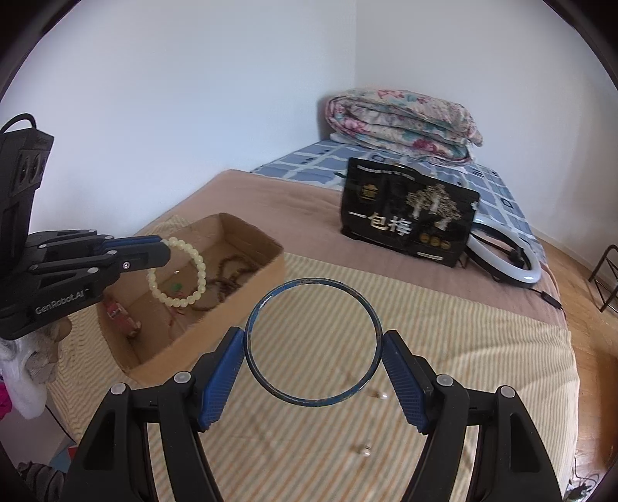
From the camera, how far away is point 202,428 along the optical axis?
5.9 cm

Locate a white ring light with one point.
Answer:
[518,263]

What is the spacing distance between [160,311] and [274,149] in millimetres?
760

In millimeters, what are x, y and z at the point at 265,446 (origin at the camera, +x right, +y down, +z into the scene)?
(-45, 179, 186)

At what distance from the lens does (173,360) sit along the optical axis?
0.709 feet

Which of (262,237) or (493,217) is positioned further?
(493,217)

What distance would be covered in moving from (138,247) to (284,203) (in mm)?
430

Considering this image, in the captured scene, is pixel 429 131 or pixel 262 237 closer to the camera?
pixel 262 237

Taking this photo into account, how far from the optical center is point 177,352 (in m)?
0.215

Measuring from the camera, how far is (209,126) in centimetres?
54.1

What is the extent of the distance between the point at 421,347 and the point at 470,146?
100.4cm

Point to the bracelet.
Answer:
(201, 266)

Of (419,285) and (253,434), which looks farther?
(419,285)

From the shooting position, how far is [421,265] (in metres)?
0.391

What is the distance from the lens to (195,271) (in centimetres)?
35.6

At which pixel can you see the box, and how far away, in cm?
(267, 251), 34.4 cm

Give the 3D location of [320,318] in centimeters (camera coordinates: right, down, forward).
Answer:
(1.2, 6.6, 30.6)

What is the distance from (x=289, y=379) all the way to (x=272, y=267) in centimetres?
13.8

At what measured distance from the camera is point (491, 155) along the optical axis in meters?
1.054

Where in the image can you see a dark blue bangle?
[293, 285]

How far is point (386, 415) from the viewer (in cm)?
21.0
